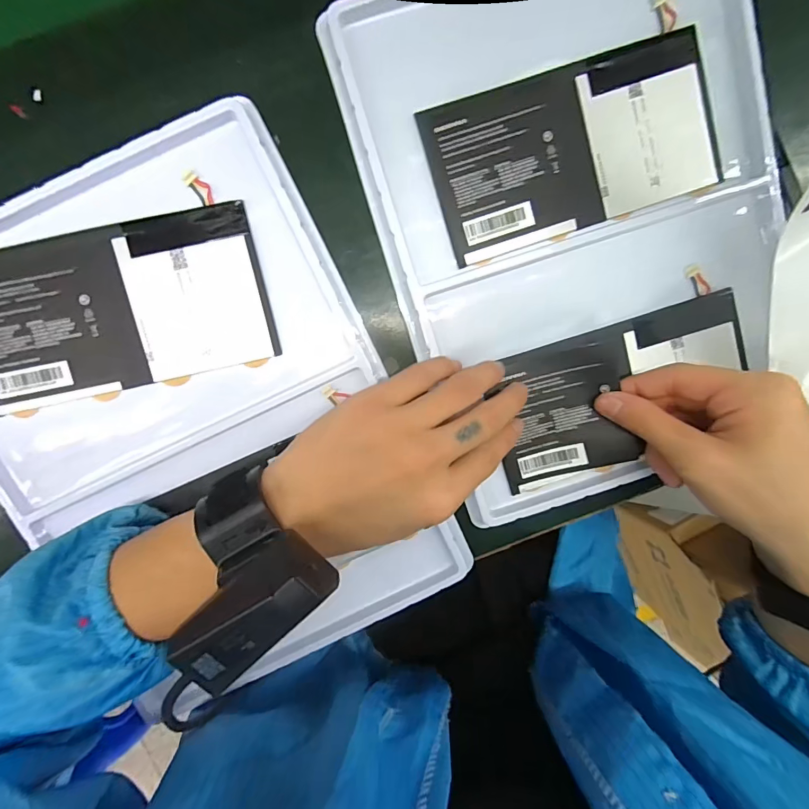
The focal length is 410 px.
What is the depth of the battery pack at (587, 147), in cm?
25.2
